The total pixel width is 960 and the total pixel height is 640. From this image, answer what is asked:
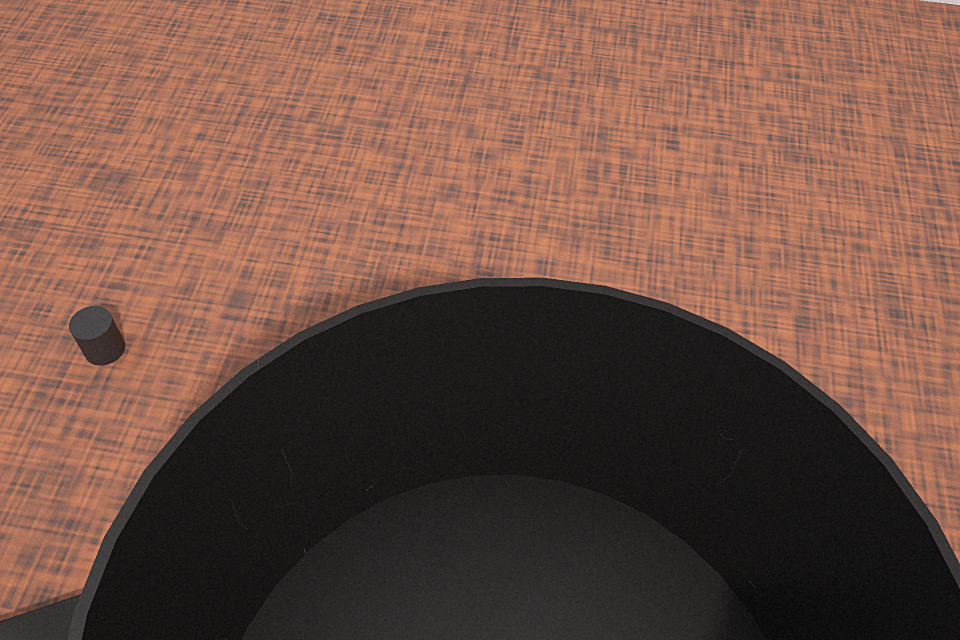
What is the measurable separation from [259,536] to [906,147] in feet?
1.19

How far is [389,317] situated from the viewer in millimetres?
253

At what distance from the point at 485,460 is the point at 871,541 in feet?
0.45

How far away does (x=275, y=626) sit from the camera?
0.31m

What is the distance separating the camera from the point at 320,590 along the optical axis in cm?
31.5

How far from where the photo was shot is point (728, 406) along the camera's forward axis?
0.26 m

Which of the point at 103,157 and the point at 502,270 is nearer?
the point at 502,270

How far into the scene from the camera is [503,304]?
26.0 cm

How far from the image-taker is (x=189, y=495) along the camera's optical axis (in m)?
0.24

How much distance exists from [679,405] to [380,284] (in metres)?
0.16

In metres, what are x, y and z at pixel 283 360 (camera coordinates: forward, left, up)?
(0.241, 0.051, -0.011)

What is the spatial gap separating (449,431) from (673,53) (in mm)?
281

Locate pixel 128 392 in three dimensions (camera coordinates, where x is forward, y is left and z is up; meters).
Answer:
(0.363, 0.139, -0.029)

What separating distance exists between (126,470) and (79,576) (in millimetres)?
41

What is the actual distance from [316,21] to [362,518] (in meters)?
0.29

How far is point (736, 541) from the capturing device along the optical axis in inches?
11.91

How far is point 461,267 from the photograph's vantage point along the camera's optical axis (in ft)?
1.33

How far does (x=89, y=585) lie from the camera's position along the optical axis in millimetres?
202

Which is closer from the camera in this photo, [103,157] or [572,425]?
[572,425]

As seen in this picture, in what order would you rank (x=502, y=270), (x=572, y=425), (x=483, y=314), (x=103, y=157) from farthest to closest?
1. (x=103, y=157)
2. (x=502, y=270)
3. (x=572, y=425)
4. (x=483, y=314)

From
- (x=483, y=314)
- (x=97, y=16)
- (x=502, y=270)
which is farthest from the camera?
(x=97, y=16)

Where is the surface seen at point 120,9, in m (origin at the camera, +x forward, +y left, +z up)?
(0.503, 0.196, 0.170)

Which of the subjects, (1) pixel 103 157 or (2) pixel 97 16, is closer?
(1) pixel 103 157
